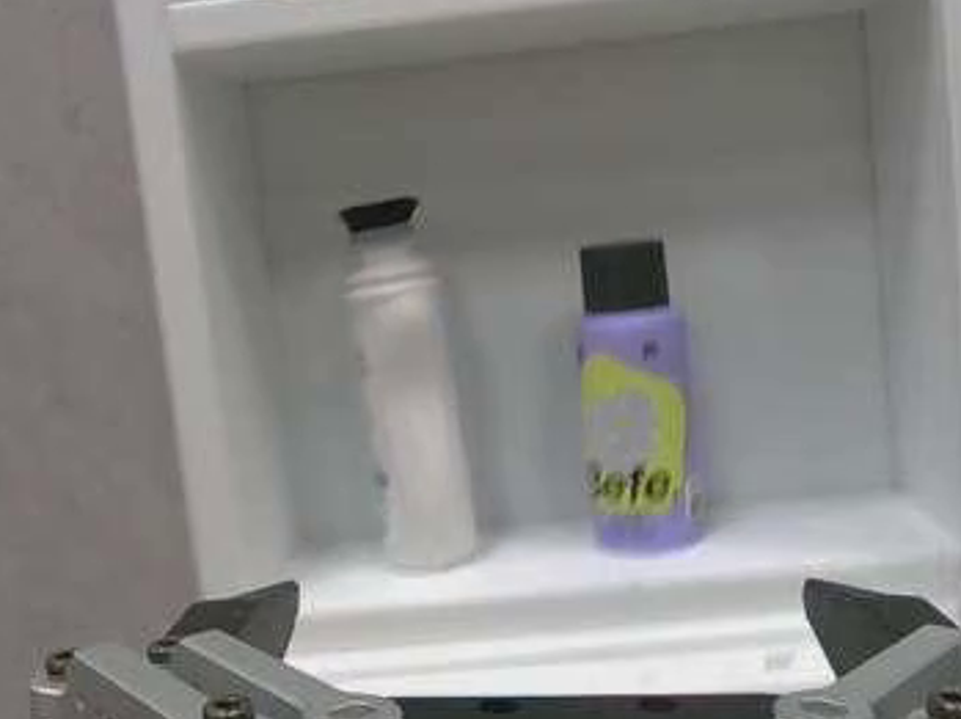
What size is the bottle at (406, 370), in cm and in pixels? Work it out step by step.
Physical span ≈ 14.5 cm
Endpoints: (380, 202), (438, 566)
Span in the image = √((438 - 380)² + (566 - 202)²) = 369 px
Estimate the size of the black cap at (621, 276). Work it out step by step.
Physical span ≈ 3.2 cm
Endpoints: (581, 280), (663, 273)
Span in the image = √((663 - 581)² + (280 - 273)²) = 82 px
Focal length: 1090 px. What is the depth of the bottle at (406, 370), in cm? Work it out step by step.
Depth = focal length × physical span / span in the image = 1090 × 14.5 / 369 = 42.8 cm
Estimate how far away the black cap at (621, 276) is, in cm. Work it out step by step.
Depth = focal length × physical span / span in the image = 1090 × 3.2 / 82 = 42.5 cm
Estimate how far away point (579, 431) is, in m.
0.483
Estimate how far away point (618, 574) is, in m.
0.404
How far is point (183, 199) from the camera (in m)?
0.383
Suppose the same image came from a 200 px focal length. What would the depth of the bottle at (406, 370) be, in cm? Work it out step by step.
Depth = focal length × physical span / span in the image = 200 × 14.5 / 369 = 7.9 cm
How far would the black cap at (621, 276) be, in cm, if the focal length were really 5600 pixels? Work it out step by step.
Depth = focal length × physical span / span in the image = 5600 × 3.2 / 82 = 218.5 cm
